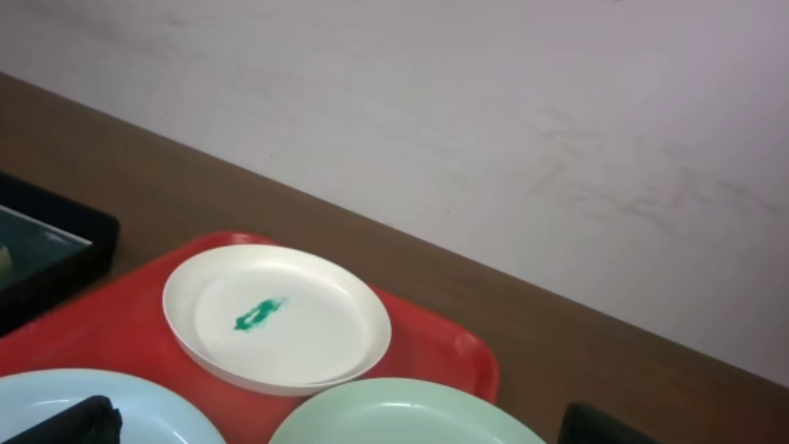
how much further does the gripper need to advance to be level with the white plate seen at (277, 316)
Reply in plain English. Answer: Projected onto the approach axis, the distance from the fingertips to the white plate comes to 269 mm.
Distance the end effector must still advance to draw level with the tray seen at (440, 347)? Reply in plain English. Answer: Looking down the gripper's axis, the fingertips are behind the tray by 279 mm.
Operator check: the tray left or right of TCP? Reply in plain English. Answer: Relative to the end effector, the tray falls on the right.
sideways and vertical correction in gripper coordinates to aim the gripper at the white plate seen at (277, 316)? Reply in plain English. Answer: The alignment correction needed for the white plate seen at (277, 316) in gripper coordinates is 53 mm to the left and 145 mm down.
